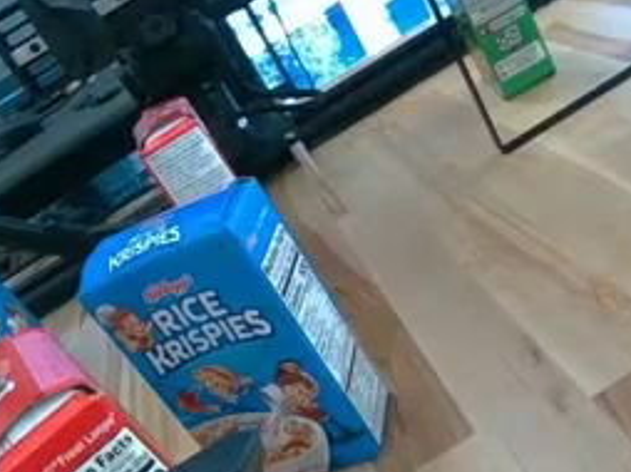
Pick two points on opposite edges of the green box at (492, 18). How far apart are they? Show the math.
Actual size ≈ 4.5 cm
Endpoints: (466, 30), (525, 4)
Size in pixels = √((525 - 466)² + (30 - 4)²) = 64 px
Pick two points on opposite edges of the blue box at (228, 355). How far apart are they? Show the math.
Actual size ≈ 7.9 cm
Endpoints: (165, 396), (326, 293)
Size in pixels = √((326 - 165)² + (396 - 293)²) = 191 px
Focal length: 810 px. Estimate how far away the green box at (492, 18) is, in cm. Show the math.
Distance from the camera = focal length × actual size / size in pixels = 810 × 4.5 / 64 = 57.0 cm
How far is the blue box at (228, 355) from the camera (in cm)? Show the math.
Distance from the camera = focal length × actual size / size in pixels = 810 × 7.9 / 191 = 33.5 cm
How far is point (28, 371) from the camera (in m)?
0.250
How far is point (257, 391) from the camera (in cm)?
32.8
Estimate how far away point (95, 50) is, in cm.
49.1
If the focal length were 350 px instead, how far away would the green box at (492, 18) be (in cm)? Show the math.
Distance from the camera = focal length × actual size / size in pixels = 350 × 4.5 / 64 = 24.6 cm
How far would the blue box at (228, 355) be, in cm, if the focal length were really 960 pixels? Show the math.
Distance from the camera = focal length × actual size / size in pixels = 960 × 7.9 / 191 = 39.7 cm
